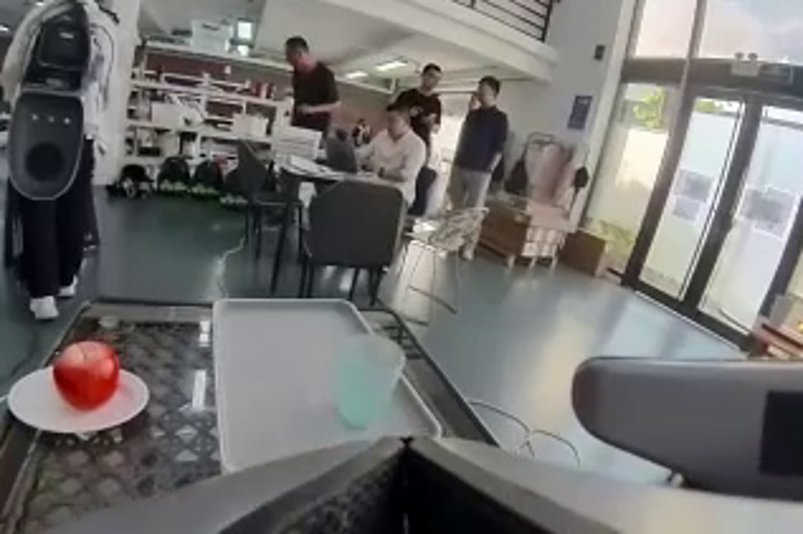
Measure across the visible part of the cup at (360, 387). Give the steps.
Physical size: about 12.0 cm
Opposite edges: (346, 424), (380, 337)
Size in the image = sqrt((380 - 346)^2 + (424 - 337)^2) = 93 px
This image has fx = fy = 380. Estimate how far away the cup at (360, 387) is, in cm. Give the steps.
Distance = focal length * physical size / size in the image = 380 * 12.0 / 93 = 49.0 cm
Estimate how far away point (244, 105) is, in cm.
383.6
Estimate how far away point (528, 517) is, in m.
0.06
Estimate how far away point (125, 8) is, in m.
2.91
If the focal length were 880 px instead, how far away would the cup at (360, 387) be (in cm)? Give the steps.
Distance = focal length * physical size / size in the image = 880 * 12.0 / 93 = 113.5 cm
